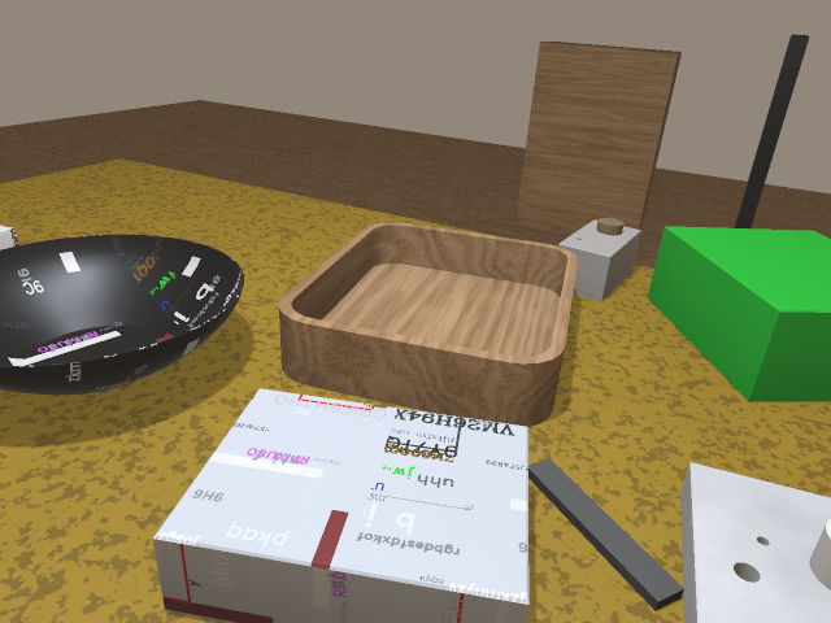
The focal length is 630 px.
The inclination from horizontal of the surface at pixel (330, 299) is 89 deg.
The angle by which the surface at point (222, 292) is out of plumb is 42 deg.
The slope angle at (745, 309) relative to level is 90 deg.
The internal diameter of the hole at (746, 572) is 9 mm.
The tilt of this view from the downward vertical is 64 deg.
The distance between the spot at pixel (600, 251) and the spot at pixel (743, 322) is 125 mm.
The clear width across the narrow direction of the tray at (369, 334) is 145 mm.
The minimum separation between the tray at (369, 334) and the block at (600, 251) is 12 mm.
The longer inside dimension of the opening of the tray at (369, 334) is 171 mm.
